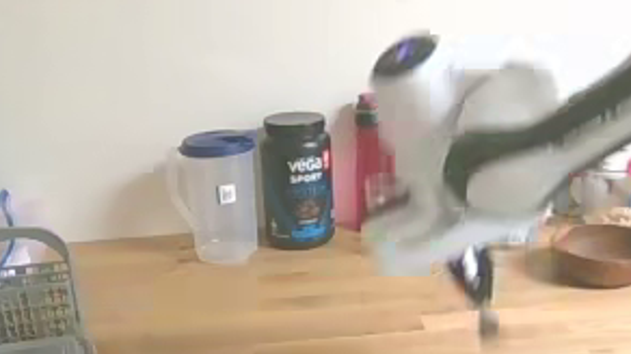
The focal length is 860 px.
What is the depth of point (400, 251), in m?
0.945
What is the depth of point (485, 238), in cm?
95.4
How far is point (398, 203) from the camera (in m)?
0.920
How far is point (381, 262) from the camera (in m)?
0.950
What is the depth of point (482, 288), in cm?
101.2
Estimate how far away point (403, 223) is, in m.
0.922
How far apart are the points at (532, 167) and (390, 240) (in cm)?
23.7
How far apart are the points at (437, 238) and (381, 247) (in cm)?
6.3
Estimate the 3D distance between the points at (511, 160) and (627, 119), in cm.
9.5
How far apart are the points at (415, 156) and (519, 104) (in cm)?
12.4
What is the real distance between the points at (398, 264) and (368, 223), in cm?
6.2
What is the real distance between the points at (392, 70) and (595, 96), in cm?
20.0
